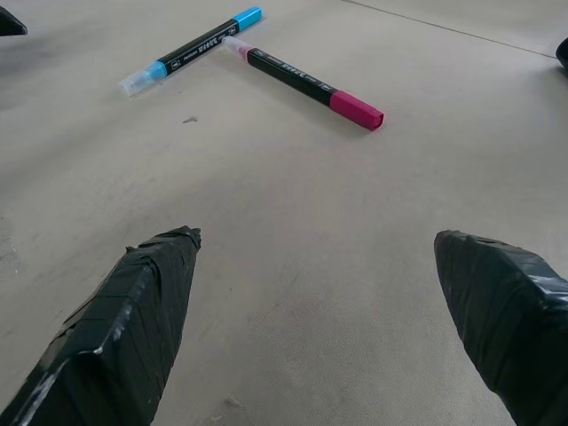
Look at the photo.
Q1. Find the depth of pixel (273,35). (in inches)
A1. 10.8 inches

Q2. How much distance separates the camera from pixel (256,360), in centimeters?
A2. 11.9 centimeters

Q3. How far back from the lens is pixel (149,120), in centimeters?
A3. 21.5 centimeters

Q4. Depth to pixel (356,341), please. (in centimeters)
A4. 12.1 centimeters

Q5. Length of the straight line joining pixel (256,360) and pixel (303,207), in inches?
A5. 2.8 inches

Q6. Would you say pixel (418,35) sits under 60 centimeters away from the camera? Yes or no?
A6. yes

